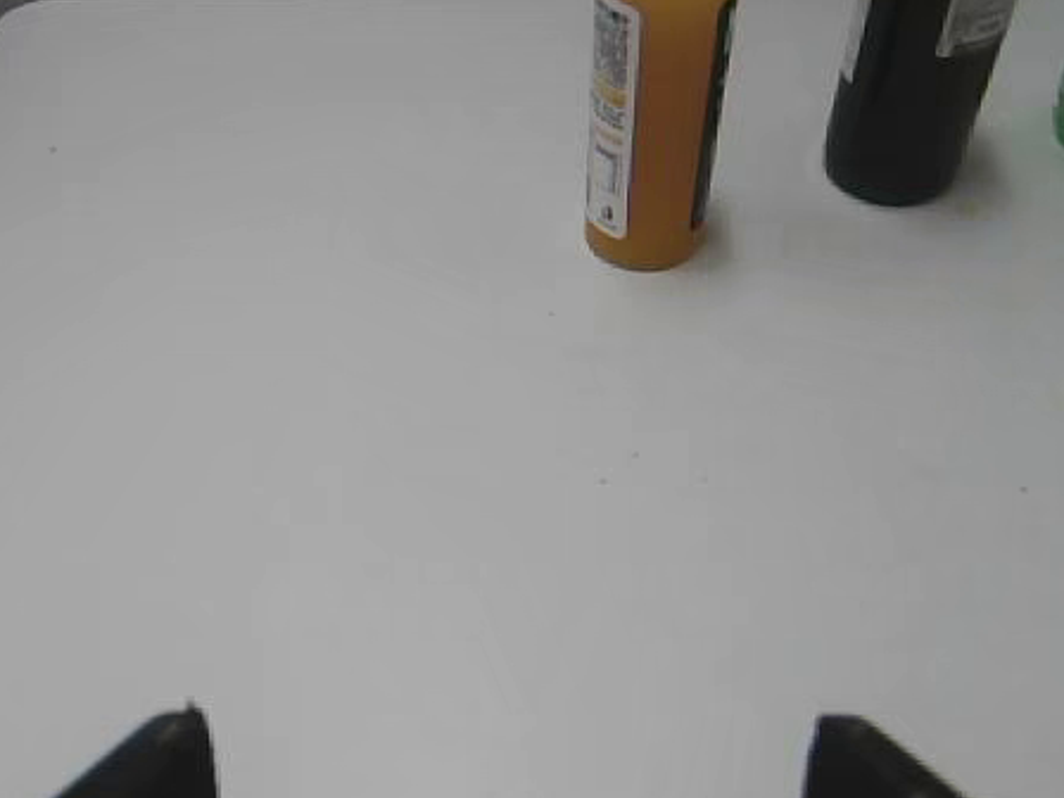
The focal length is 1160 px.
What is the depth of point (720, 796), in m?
0.346
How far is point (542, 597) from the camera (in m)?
0.393
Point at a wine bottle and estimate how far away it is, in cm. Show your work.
Pixel: (932, 13)
Opposite edges: (847, 46), (985, 90)
Apparent size = sqrt((985 - 847)**2 + (90 - 46)**2) = 145 px
Real size ~ 6.0 cm
Depth = focal length * real size / apparent size = 1160 * 6.0 / 145 = 48.0 cm
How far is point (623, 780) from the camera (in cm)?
35.0
